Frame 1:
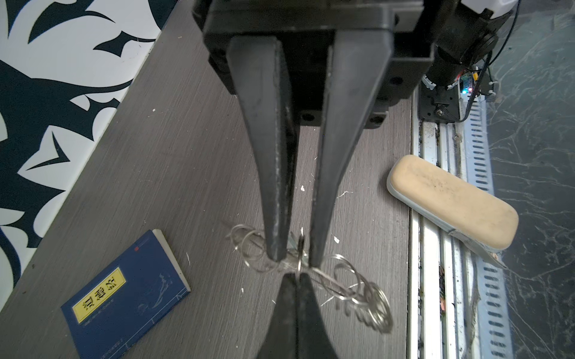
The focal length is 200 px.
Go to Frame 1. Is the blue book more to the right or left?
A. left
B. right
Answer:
A.
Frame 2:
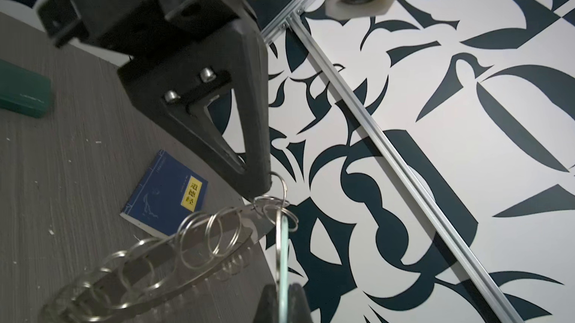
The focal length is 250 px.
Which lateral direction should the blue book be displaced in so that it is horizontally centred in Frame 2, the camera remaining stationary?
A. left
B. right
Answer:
B.
